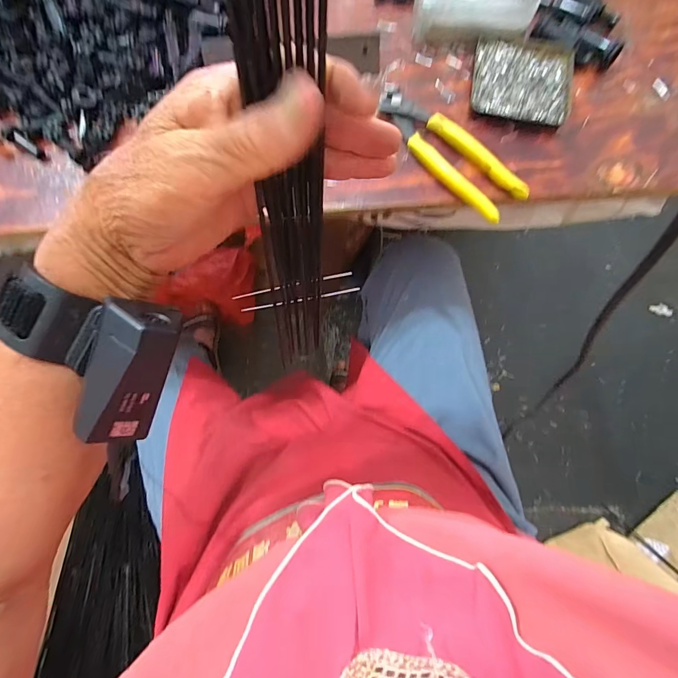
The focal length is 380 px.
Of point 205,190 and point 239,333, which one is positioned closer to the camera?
point 205,190

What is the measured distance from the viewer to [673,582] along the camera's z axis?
73.0 cm

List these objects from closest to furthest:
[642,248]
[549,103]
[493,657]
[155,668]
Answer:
1. [493,657]
2. [155,668]
3. [549,103]
4. [642,248]

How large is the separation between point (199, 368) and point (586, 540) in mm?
928

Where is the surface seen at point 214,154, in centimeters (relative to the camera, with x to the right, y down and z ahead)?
(-4.8, -7.1, 14.5)

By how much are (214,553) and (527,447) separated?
84.4 centimetres

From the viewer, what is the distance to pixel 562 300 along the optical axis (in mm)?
988

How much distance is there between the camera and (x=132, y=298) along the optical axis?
19.2 centimetres

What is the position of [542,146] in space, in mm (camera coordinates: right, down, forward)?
(199, -187, 367)

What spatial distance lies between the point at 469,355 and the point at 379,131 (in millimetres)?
318

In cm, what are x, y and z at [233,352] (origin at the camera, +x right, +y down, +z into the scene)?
(-29.4, 3.7, 105.1)

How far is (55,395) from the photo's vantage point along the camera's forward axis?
182mm

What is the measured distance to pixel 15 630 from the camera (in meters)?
0.193

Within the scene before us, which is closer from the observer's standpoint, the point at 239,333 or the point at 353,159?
the point at 353,159

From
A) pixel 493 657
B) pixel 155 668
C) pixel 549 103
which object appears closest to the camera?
pixel 493 657

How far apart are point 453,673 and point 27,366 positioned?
0.221m

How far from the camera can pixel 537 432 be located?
0.982 m

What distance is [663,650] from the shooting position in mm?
119

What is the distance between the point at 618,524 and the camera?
0.904 meters

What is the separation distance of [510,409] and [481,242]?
1.530 feet

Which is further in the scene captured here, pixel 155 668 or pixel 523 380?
pixel 523 380

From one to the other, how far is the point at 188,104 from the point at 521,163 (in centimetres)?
32.2

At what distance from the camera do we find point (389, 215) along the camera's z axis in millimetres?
413
